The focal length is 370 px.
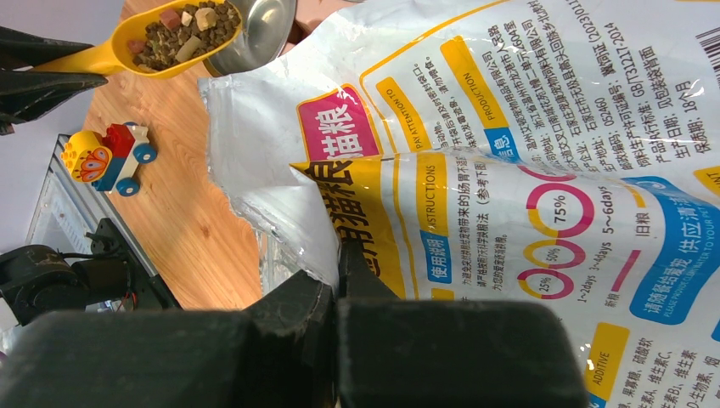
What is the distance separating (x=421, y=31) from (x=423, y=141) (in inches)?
1.64

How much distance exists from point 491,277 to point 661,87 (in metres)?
0.083

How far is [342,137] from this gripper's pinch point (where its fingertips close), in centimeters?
4.6

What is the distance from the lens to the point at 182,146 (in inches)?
18.84

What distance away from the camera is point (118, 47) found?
1.112 ft

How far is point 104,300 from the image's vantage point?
508 millimetres

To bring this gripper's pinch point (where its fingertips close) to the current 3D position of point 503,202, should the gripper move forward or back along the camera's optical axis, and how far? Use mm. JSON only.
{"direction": "back", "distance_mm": 31}

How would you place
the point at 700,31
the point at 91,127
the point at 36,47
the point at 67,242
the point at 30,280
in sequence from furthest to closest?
the point at 67,242 → the point at 91,127 → the point at 30,280 → the point at 36,47 → the point at 700,31

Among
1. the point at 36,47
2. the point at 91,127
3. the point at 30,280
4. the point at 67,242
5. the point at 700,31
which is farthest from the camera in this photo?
the point at 67,242

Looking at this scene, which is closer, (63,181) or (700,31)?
(700,31)

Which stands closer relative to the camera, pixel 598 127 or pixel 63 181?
pixel 598 127

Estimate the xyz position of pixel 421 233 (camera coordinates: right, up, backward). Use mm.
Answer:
(24, -11, -133)

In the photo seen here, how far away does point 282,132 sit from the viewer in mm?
162

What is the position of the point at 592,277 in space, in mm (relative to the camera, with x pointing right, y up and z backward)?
(82, -26, -126)

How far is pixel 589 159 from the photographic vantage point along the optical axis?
13.0 centimetres

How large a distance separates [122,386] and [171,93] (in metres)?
0.536

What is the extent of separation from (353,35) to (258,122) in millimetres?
57

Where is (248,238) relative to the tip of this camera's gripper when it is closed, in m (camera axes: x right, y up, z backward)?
(-0.120, -0.024, -0.274)

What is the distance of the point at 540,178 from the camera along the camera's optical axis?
118mm

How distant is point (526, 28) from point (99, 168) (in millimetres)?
534

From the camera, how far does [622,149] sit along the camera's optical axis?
12.5 cm

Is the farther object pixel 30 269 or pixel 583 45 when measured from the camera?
pixel 30 269

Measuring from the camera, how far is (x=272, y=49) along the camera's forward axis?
0.377 meters

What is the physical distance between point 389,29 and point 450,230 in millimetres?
82

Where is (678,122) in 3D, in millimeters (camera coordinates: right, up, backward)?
(105, 26, -117)

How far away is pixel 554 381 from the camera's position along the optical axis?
0.029 metres

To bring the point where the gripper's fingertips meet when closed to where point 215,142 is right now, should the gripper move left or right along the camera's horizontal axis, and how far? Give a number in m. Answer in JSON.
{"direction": "left", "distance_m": 0.064}
